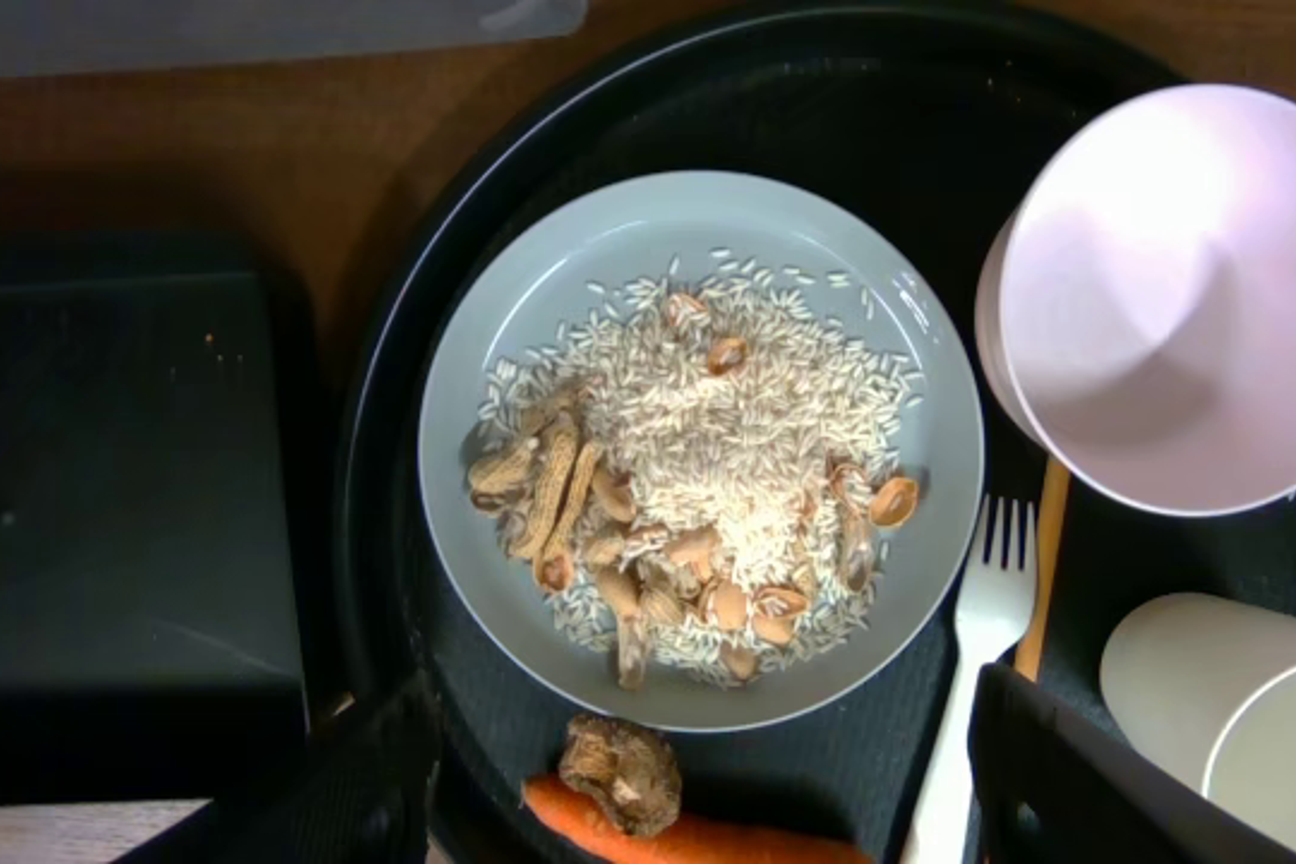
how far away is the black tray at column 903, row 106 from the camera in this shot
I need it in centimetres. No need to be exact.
27 cm.
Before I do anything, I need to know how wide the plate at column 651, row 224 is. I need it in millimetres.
187 mm.
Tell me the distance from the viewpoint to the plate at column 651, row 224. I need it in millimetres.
264 mm.
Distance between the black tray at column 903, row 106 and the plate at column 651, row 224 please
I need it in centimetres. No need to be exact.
10 cm.
